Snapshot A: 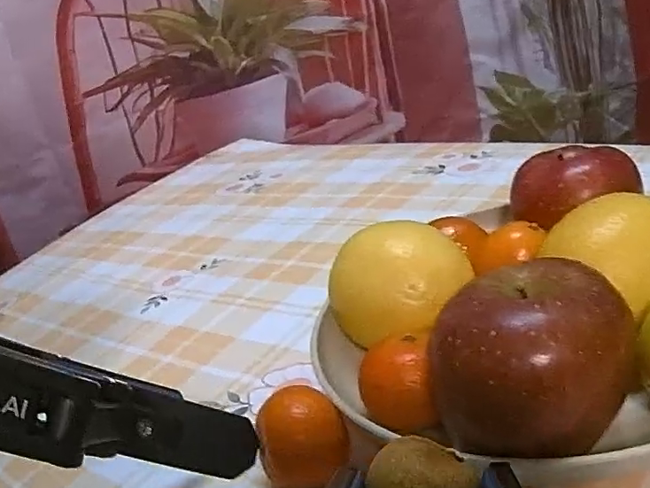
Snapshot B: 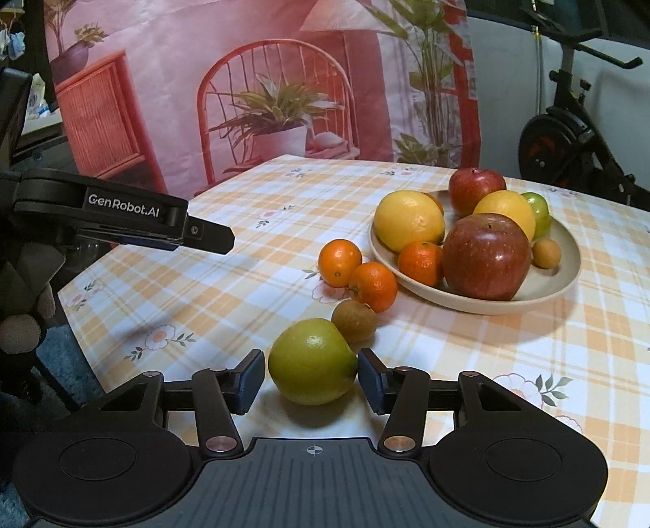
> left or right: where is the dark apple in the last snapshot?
right
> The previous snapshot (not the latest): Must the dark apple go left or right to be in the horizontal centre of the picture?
left
